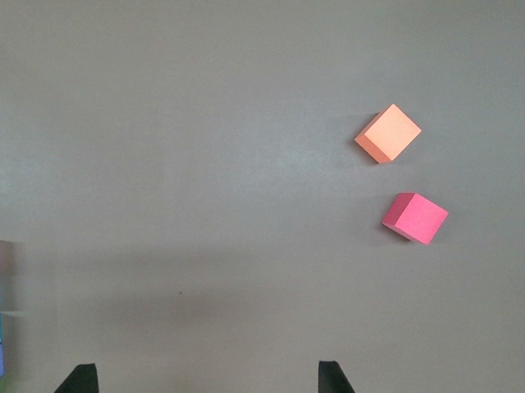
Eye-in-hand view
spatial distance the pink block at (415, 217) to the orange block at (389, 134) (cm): 13.3
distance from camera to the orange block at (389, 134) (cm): 55.8
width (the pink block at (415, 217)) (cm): 7.7
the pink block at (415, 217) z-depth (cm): 57.3
